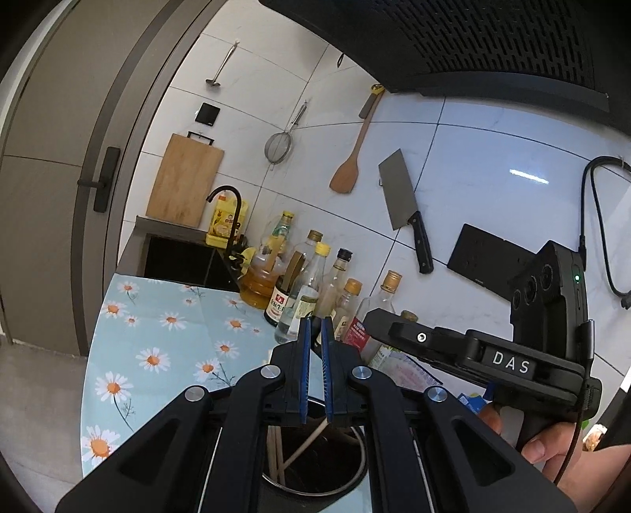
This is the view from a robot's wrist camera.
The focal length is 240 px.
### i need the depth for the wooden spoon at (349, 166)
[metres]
0.636 metres.

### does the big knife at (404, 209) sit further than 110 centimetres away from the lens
No.

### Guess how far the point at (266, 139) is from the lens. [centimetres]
100.5 centimetres.

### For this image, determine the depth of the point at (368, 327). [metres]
0.147 metres.

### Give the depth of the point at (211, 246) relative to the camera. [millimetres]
991 millimetres.

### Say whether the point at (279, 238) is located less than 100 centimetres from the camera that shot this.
Yes.

